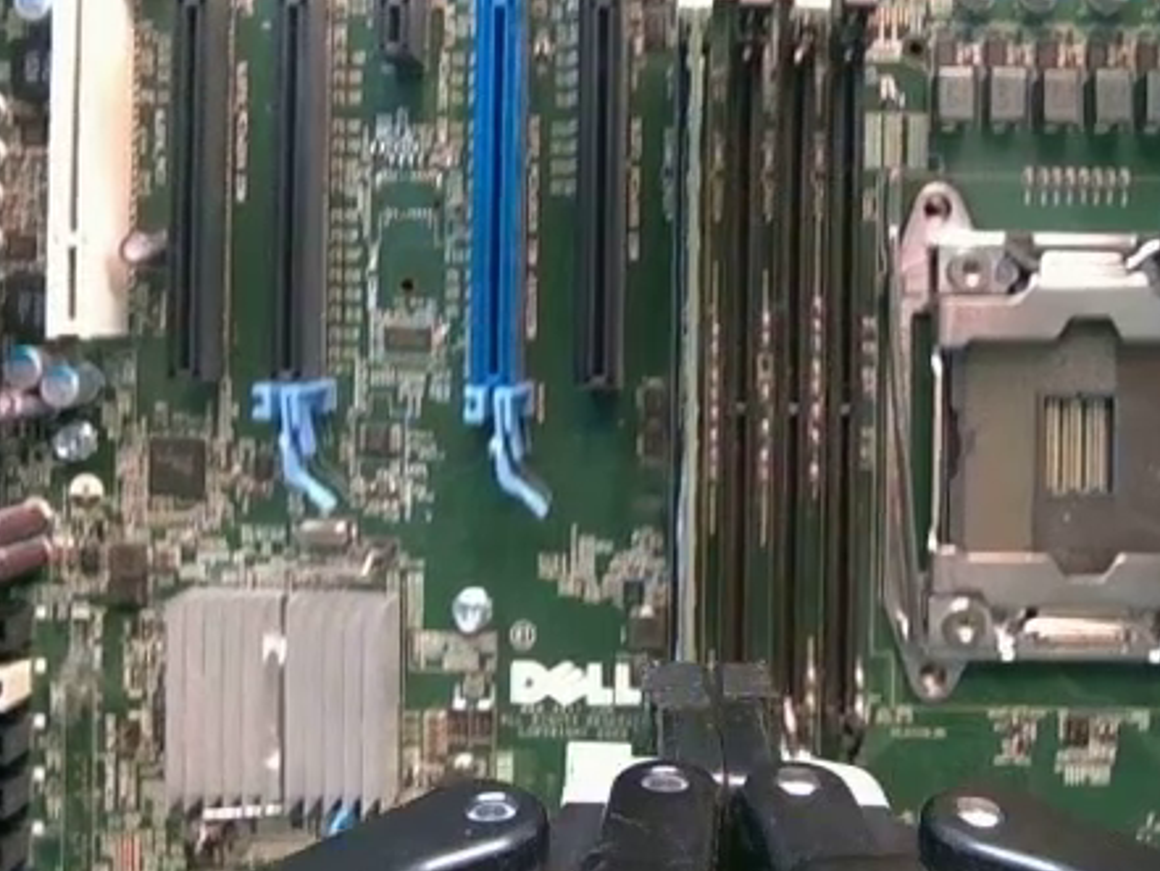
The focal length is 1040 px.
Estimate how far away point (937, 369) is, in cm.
20.5
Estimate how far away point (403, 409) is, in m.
0.212
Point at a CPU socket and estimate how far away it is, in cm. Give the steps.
Position in the image: (1074, 503)
Endpoints: (1075, 662), (1083, 235)
Size in pixels = √((1083 - 1075)² + (662 - 235)²) = 427 px
True size ≈ 8.5 cm
Distance from the camera = focal length · true size / size in pixels = 1040 · 8.5 / 427 = 20.7 cm
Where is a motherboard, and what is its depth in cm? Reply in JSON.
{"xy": [758, 190], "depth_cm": 21.0}
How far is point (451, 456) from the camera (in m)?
0.212
